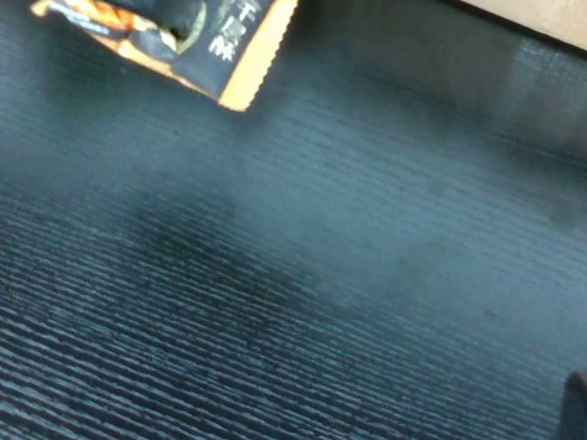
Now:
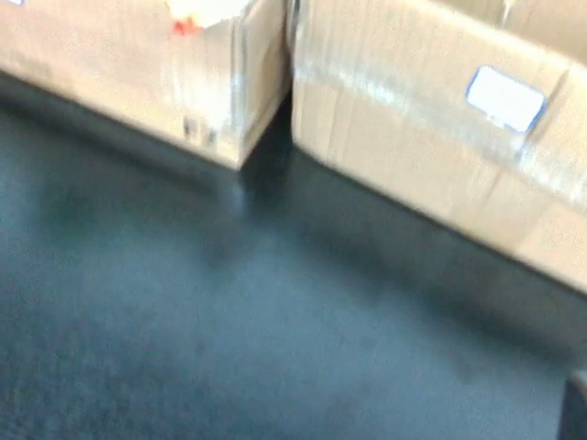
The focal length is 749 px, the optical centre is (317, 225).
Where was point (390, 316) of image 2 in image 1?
[464, 154]
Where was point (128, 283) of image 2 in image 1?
[134, 136]
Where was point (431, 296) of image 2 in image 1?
[515, 126]
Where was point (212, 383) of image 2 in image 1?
[248, 251]
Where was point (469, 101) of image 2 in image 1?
out of view
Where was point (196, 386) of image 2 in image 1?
[228, 255]
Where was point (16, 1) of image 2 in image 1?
out of view
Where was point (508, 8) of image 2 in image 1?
out of view
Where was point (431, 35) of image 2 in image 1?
out of view
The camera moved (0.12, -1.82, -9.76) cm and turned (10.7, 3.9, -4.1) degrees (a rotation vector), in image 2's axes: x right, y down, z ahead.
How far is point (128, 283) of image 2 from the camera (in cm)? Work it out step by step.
In image 1: (134, 136)
Lens distortion: small
Without the rotation = (134, 136) rotated by (-10.7, -3.9, 4.1) degrees = (82, 261)
Disparity in x = 82 - 128 = -46 px
Pixels from centre = 82 - 317 = -235 px
Depth = (focal length * move right - pixels from centre * move ahead) / disparity = (749 * 0.12 - (-235) * (-9.76)) / (-46) = (89.88 - 2293.6) / (-46) = -2203.72 / (-46) = 47.9 cm
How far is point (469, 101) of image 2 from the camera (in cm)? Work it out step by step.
In image 1: out of view, so can't triangulate
Depth ≈ 40.6 cm
